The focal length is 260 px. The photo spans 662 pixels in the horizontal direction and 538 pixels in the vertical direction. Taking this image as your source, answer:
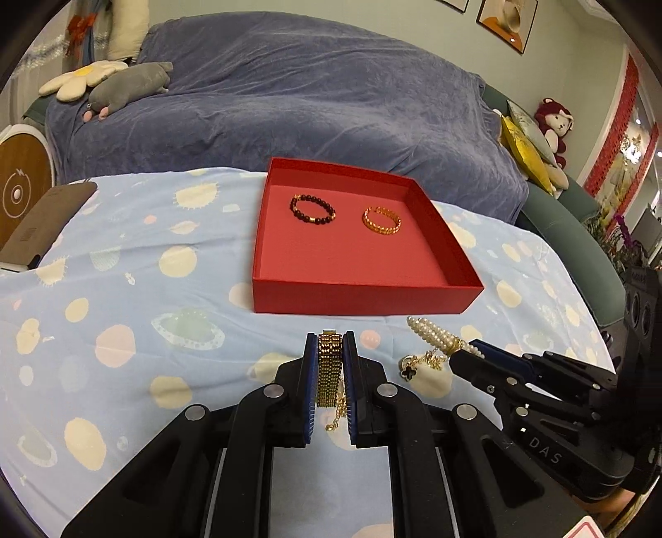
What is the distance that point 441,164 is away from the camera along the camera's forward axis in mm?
841

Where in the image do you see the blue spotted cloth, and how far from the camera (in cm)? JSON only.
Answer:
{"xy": [123, 289], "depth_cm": 19.9}

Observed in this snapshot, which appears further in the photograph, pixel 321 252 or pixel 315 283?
pixel 321 252

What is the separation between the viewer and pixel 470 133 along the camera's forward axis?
1035 mm

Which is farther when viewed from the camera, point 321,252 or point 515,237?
point 515,237

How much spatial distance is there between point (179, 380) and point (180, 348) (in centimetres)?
3.0

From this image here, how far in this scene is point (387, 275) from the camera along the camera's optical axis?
0.30m

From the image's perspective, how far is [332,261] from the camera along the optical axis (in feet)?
0.97

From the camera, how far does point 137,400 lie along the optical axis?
0.463ft

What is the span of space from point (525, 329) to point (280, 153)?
0.79 m

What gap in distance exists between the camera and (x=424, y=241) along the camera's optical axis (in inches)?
14.32

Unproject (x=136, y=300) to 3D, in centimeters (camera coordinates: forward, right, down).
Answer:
(19.7, -19.1, 2.2)

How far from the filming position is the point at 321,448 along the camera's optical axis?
0.16 m

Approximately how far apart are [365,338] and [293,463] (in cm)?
12.7

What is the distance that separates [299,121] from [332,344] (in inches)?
31.74

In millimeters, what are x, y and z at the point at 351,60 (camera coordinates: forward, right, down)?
(881, 89, -1024)

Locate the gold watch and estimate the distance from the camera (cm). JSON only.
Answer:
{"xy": [329, 370], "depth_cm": 12.0}

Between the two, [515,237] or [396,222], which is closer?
[396,222]

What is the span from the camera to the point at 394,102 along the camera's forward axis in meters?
0.99
